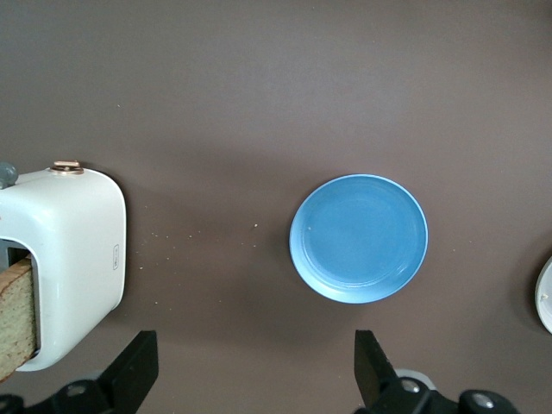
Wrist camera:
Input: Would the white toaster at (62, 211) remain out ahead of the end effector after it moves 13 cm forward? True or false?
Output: True
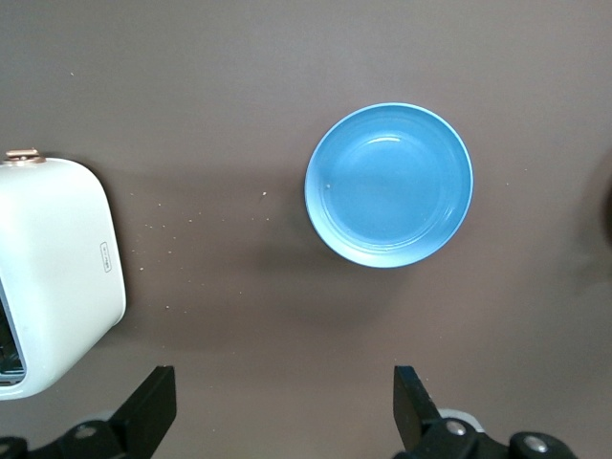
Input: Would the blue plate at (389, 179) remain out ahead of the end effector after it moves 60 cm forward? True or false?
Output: False
